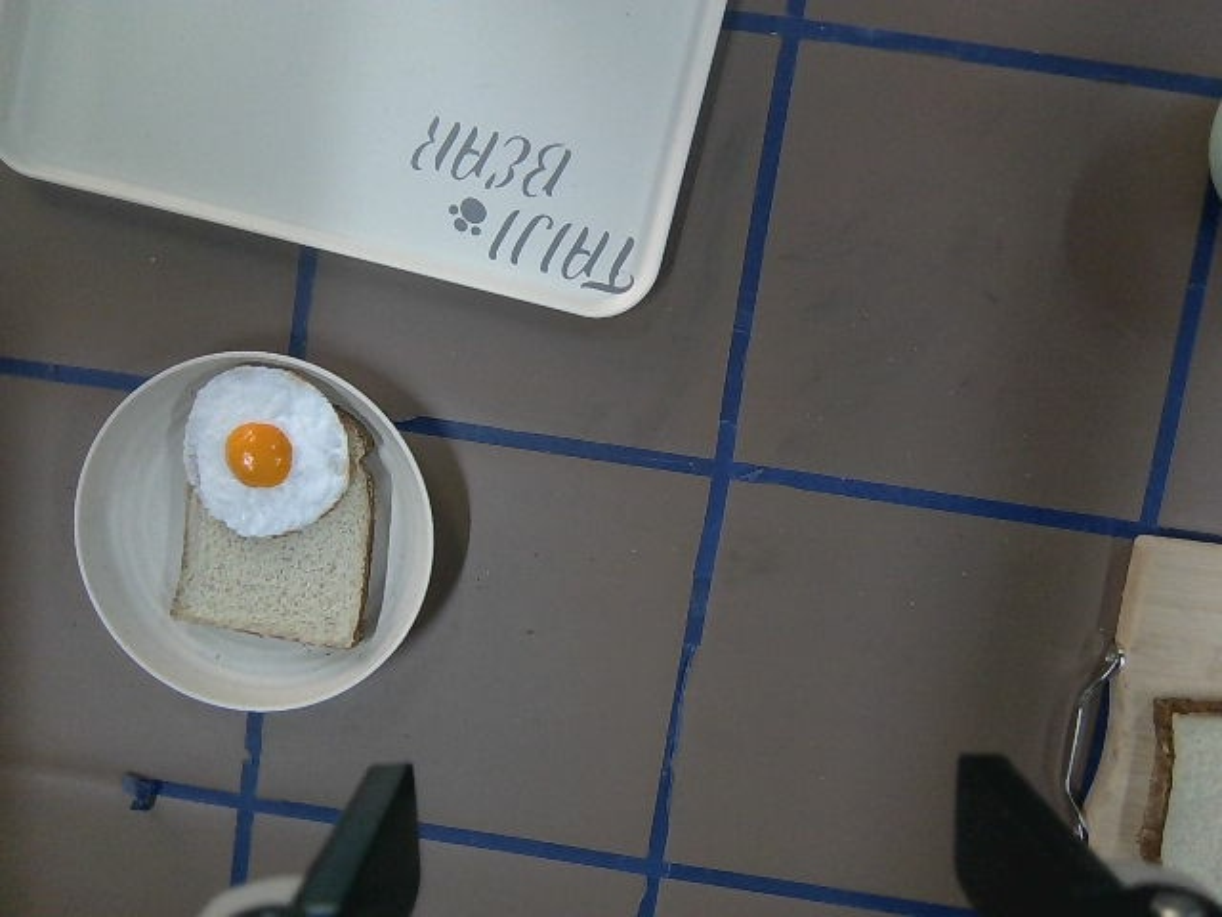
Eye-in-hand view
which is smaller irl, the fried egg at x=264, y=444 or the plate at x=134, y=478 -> the fried egg
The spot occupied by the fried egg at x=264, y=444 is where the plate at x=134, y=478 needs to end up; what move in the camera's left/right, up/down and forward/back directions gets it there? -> right: 8.4 cm, up: 1.9 cm, back: 2.6 cm
